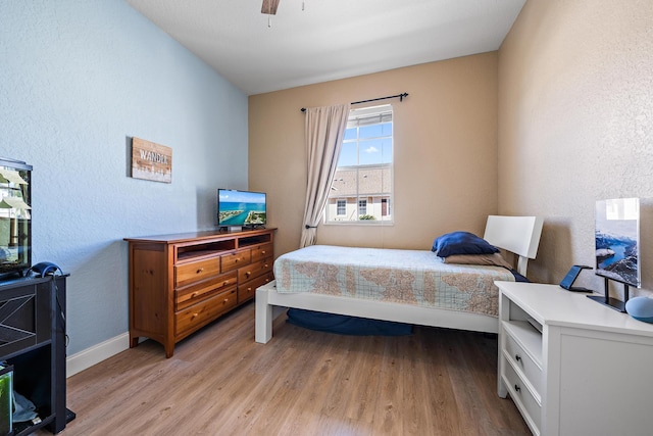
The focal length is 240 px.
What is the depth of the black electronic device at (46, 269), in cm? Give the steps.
Edge pixels: (29, 271), (60, 267)
True span ≈ 15.9 cm
Span in pixels = √((60 - 29)² + (271 - 267)²) = 31 px
Depth = focal length · true span / span in pixels = 240 · 15.9 / 31 = 123.1 cm
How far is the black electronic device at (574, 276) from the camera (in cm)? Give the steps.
Edge pixels: (559, 285), (593, 268)
True span ≈ 20.8 cm
Span in pixels = √((593 - 559)² + (285 - 268)²) = 38 px
Depth = focal length · true span / span in pixels = 240 · 20.8 / 38 = 131.4 cm
